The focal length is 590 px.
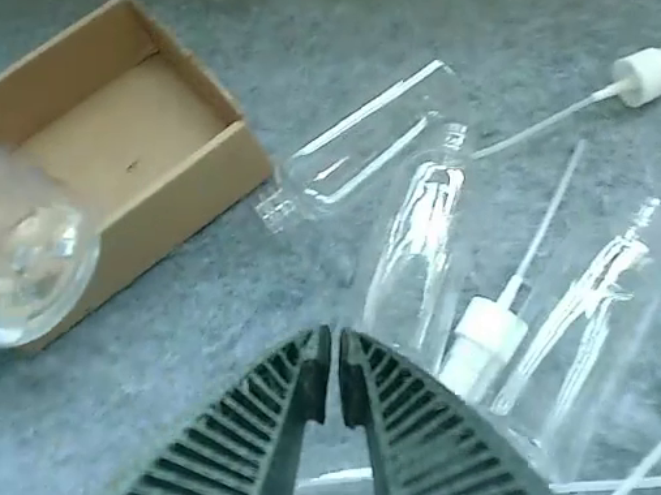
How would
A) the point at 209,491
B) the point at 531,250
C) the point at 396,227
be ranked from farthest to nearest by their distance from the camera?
the point at 396,227
the point at 531,250
the point at 209,491

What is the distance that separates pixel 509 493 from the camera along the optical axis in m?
0.08

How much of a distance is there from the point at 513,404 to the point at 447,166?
0.12 meters

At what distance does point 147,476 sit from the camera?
87 millimetres

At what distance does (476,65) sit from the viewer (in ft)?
1.01

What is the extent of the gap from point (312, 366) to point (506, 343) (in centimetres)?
13.4

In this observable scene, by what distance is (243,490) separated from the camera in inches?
3.38

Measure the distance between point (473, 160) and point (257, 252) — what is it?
114 millimetres

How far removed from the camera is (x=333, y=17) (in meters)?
0.36

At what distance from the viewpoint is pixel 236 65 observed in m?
0.36

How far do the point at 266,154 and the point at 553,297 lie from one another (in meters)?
0.15

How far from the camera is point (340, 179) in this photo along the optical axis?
29.7cm

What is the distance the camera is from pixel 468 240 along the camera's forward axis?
26.0 centimetres

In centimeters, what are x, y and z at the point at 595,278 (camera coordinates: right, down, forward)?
(10.9, 1.3, 23.5)

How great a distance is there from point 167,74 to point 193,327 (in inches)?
6.83

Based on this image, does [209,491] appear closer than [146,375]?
Yes

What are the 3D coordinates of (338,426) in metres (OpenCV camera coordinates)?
(0.003, 0.072, 0.239)

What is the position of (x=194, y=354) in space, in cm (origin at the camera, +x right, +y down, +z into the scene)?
(-6.1, 4.8, 27.3)

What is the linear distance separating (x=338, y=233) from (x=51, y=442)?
0.16m

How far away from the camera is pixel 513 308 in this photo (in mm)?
239

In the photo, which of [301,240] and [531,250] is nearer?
[531,250]

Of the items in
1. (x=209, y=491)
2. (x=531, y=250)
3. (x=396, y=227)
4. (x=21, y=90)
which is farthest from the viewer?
(x=21, y=90)

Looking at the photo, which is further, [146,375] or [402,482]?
[146,375]
